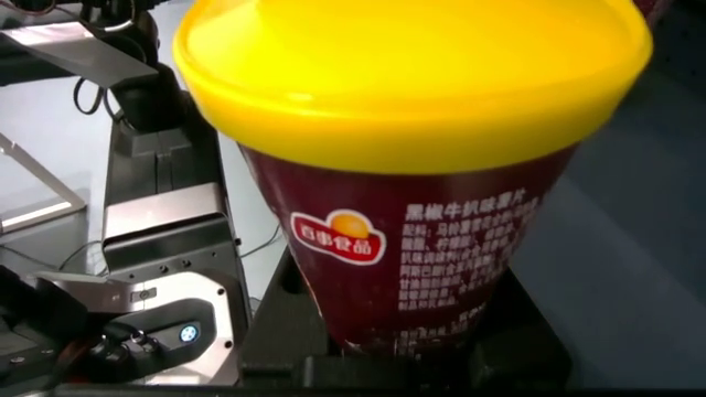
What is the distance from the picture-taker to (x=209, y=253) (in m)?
0.425

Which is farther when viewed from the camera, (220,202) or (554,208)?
(220,202)

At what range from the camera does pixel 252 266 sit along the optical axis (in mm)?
1183

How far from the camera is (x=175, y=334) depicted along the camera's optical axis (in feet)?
1.222

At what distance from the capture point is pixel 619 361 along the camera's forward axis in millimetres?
196

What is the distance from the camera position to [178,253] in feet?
1.384

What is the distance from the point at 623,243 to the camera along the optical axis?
0.240 meters

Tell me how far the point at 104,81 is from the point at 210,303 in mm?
299

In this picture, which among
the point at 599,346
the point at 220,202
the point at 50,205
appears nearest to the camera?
the point at 599,346

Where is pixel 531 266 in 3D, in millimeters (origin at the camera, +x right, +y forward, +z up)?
(115, 229, -44)

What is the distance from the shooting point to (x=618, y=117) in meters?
0.319

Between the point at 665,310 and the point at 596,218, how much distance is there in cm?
6.7

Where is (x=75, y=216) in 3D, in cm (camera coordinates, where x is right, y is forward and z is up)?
(-104.7, 134.5, -7.3)

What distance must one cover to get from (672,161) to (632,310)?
0.150 m

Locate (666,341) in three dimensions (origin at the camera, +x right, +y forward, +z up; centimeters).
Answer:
(18.0, 20.3, -8.2)

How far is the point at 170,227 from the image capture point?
416 mm

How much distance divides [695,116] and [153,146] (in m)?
0.603

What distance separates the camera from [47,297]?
0.930 feet

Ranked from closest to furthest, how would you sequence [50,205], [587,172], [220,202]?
[587,172], [220,202], [50,205]

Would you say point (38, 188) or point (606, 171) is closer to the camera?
point (606, 171)

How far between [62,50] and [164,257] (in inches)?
10.07

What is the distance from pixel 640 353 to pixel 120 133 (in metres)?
0.603

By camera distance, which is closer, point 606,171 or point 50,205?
point 606,171
